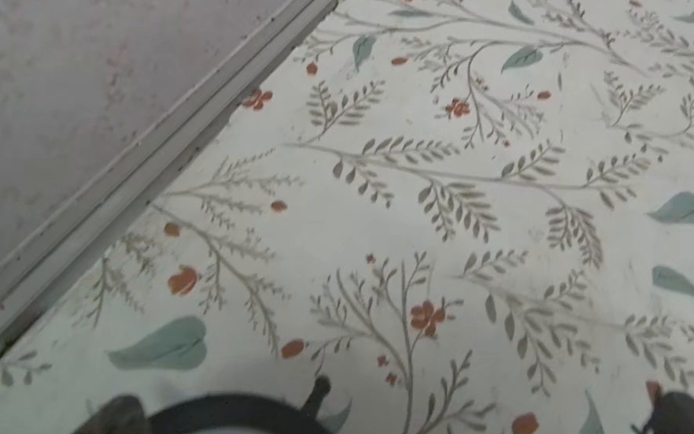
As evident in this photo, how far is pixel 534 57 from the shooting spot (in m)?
0.301

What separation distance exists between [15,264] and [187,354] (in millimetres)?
133

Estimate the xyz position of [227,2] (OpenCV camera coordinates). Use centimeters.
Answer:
(-8.1, -13.8, 35.6)

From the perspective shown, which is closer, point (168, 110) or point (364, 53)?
point (364, 53)

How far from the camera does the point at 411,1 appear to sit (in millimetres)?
336

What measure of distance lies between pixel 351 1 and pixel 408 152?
0.133 metres

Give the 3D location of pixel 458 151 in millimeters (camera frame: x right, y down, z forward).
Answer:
(56, -31, 260)

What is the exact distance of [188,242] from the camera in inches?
9.35

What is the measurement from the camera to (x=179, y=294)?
22.4cm

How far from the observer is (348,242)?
9.21 inches

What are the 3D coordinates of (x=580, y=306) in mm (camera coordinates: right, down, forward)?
(94, 33, 212)

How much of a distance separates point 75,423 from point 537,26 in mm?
298

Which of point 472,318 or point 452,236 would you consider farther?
point 452,236

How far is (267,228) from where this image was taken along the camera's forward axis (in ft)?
0.787

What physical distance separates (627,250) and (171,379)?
0.613 feet

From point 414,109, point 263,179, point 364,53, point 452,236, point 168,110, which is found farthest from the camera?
point 168,110

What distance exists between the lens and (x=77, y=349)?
213mm

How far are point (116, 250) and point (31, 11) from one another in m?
0.111

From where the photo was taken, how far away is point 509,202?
0.241 m

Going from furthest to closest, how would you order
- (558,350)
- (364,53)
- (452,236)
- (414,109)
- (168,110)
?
(168,110), (364,53), (414,109), (452,236), (558,350)

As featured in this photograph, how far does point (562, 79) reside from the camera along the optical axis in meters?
0.288

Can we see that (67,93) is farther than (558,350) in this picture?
Yes

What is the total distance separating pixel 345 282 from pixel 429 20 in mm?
182
